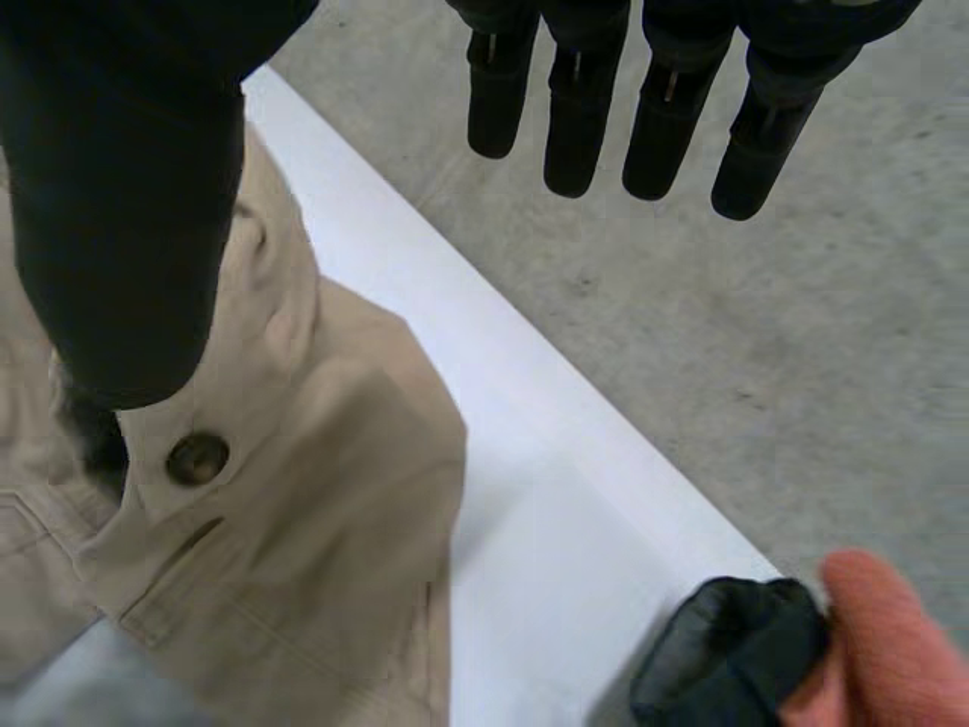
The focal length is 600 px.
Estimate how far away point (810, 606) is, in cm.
31.5
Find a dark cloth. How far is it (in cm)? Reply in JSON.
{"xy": [727, 673], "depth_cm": 25.4}
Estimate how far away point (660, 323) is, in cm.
62.7
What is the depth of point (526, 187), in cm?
65.5
